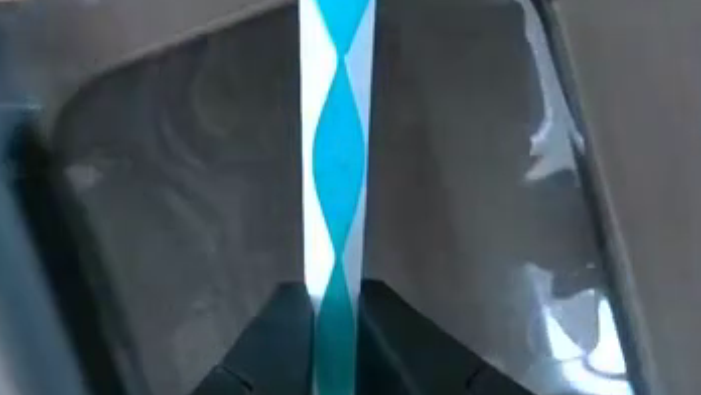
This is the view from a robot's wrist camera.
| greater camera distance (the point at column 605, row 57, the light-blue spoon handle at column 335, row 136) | point at column 605, row 57 |
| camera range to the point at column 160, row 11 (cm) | 14.6 |
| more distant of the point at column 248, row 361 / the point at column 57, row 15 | point at column 57, row 15 |
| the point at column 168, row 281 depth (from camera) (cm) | 15.8 |
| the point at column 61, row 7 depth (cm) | 14.8 |
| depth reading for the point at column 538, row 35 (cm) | 13.9 |
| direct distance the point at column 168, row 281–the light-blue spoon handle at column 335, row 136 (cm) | 9.3 |
